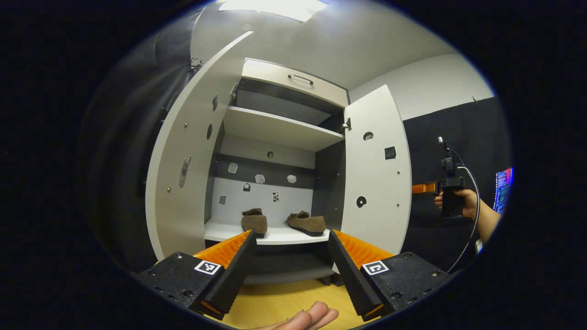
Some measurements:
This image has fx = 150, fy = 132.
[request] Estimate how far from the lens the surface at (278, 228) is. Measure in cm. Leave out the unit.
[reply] 55.8
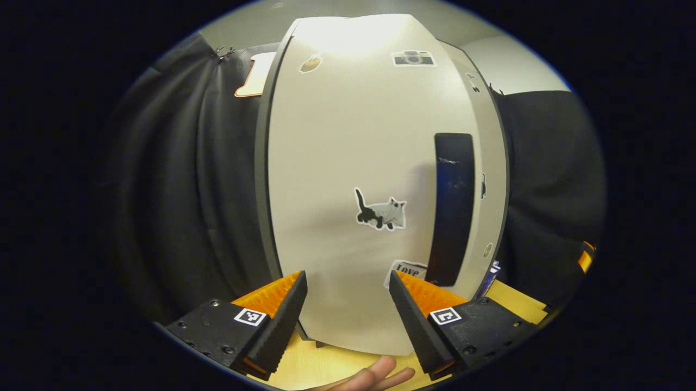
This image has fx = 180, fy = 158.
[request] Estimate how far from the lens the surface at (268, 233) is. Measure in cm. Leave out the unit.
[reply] 21.6
